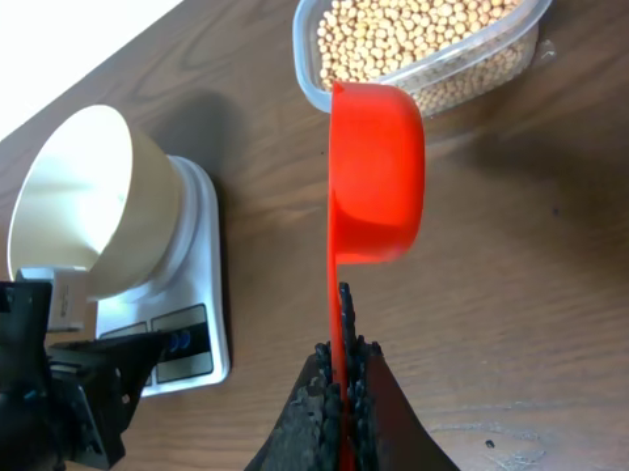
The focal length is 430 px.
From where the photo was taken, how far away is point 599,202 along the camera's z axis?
0.230 m

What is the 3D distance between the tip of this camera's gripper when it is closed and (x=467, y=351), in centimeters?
18.0

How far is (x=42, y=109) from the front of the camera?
0.681m

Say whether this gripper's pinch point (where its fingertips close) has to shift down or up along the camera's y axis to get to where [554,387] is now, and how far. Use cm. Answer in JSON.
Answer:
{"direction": "down", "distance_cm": 4.7}

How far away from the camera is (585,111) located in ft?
0.807

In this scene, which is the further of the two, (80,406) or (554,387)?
(80,406)

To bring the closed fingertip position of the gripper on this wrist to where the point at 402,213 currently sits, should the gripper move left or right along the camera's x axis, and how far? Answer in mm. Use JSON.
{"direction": "right", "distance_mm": 17}

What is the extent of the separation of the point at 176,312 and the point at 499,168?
0.904 feet

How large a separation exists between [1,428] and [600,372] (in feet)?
1.072

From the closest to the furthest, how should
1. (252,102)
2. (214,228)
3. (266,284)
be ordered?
(266,284) → (214,228) → (252,102)

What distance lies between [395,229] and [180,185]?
0.299 m

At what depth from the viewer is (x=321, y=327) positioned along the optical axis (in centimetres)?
30.7

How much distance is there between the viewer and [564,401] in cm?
21.6

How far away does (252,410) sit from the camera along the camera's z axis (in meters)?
0.322

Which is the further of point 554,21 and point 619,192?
point 554,21

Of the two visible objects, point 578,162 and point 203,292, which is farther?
point 203,292

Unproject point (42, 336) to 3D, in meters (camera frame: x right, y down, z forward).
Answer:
(-0.166, 0.062, 0.266)

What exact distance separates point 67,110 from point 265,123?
0.401 meters

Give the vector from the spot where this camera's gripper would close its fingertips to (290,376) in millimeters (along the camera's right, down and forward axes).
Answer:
(-21, 68, 216)

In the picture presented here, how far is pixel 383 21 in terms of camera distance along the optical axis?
0.927 feet

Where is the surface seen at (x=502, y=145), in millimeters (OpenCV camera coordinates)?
(122, -58, 269)

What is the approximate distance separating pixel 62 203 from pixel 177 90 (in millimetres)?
176

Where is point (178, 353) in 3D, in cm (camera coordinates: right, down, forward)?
(-11.1, 9.8, 35.6)

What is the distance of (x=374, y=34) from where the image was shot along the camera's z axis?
28.4 centimetres

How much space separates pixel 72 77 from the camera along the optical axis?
2.074 feet

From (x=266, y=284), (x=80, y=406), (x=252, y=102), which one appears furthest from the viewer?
(x=252, y=102)

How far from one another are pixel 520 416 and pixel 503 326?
49 mm
